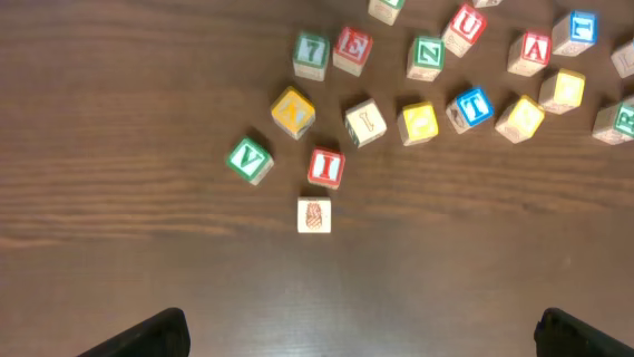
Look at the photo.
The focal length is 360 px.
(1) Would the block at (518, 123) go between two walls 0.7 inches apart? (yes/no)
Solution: no
